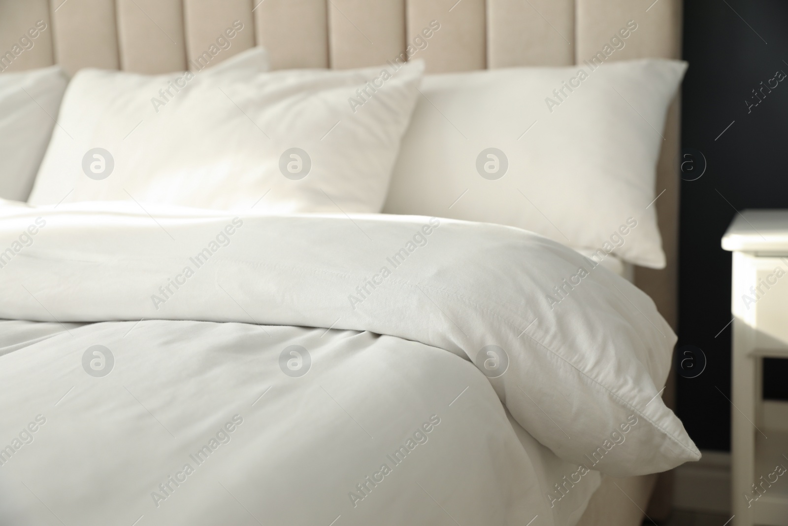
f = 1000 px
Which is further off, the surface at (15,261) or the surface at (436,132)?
the surface at (436,132)
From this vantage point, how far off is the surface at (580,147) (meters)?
1.74m
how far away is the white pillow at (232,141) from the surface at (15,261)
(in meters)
0.52m
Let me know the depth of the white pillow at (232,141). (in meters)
1.77m
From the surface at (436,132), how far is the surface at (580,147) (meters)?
0.28m
